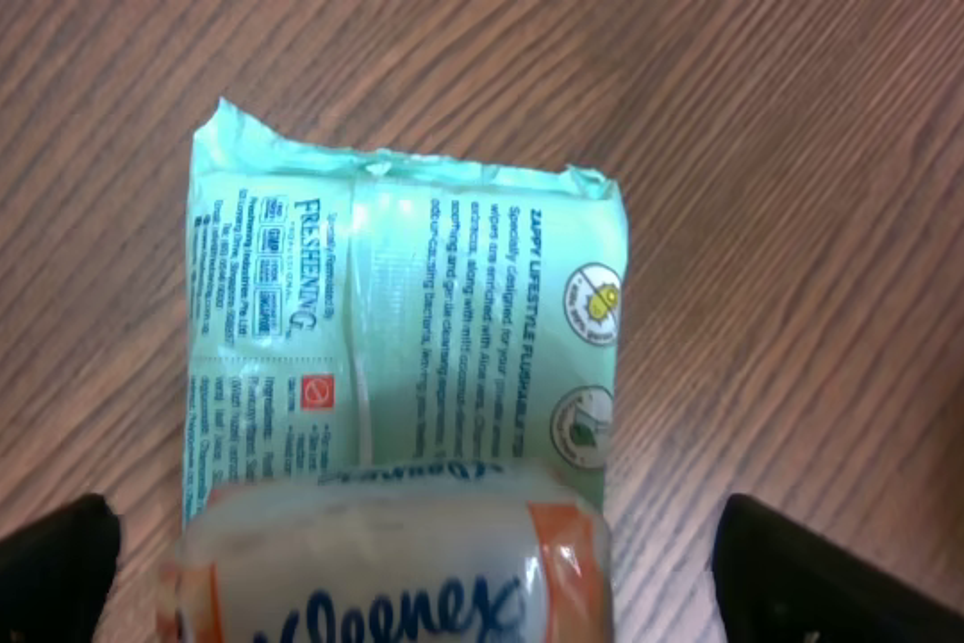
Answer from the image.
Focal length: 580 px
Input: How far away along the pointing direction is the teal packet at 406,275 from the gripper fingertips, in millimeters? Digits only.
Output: 11
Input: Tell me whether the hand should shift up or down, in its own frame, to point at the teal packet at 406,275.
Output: up
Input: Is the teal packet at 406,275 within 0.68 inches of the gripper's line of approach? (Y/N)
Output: N.
